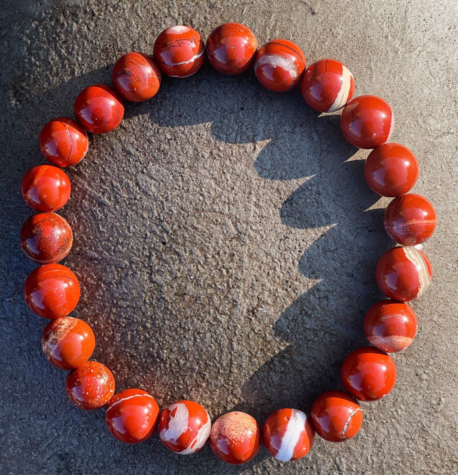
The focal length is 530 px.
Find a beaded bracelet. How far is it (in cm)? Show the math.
Position in the image: (389, 269)
Edges: (210, 36), (243, 461)
Size in the image = √((243 - 210)² + (461 - 36)²) = 426 px
Actual size ≈ 6.6 cm
Depth = focal length · actual size / size in the image = 530 · 6.6 / 426 = 8.2 cm
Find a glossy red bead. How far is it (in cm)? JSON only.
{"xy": [403, 273], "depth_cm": 8.0}
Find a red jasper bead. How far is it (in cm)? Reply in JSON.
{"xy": [368, 374], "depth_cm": 8.0}
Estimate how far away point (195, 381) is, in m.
0.085
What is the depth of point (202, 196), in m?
0.087
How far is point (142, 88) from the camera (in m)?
0.083
